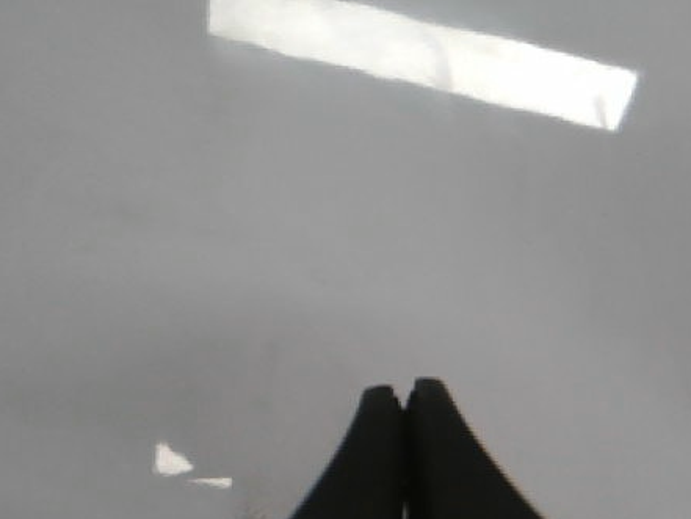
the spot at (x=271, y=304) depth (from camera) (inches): 7.3
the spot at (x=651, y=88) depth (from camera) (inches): 7.9
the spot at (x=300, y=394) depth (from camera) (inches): 7.1
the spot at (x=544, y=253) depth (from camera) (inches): 7.5
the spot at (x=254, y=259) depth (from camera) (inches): 7.3
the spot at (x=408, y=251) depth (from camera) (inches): 7.4
